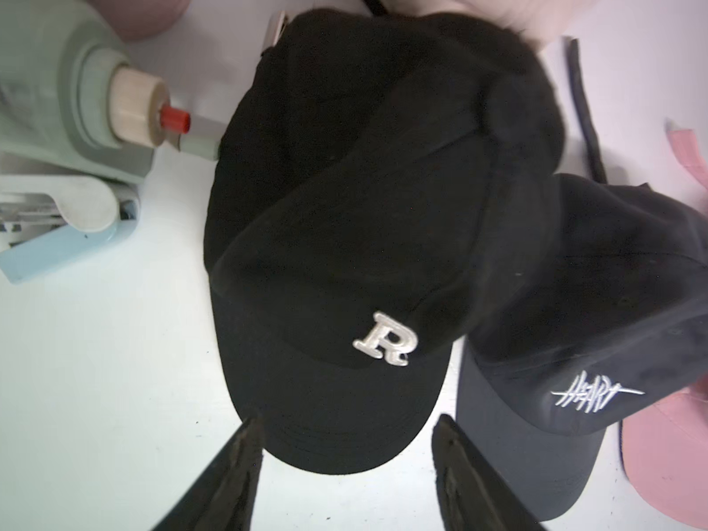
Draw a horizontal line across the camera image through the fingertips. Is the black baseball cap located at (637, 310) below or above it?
Above.
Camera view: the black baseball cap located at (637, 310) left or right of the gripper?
Right.
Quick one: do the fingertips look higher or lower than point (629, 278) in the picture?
Lower.
